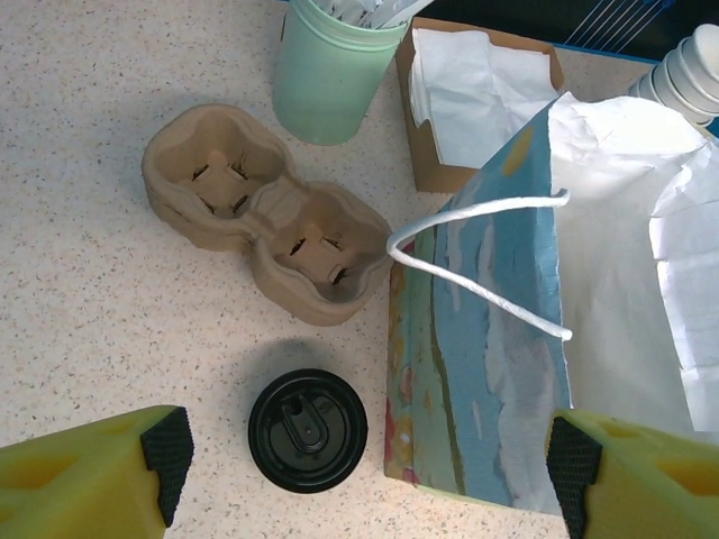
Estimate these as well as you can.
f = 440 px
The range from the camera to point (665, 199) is 280 millimetres.
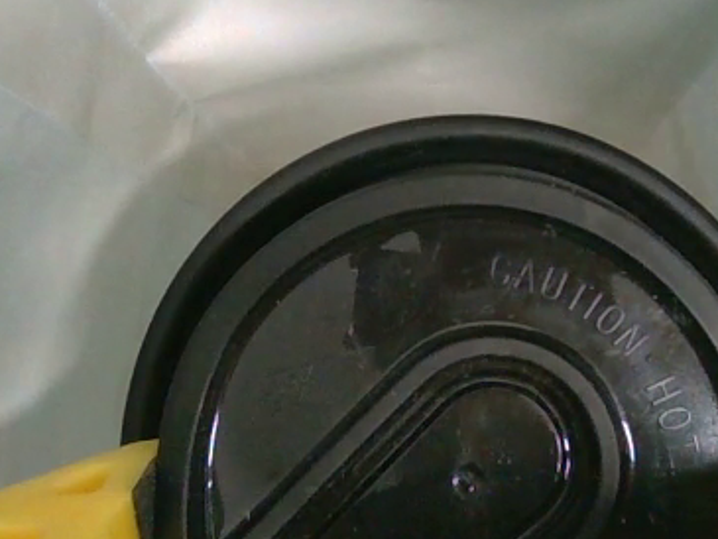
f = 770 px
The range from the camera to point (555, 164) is 93 millimetres.
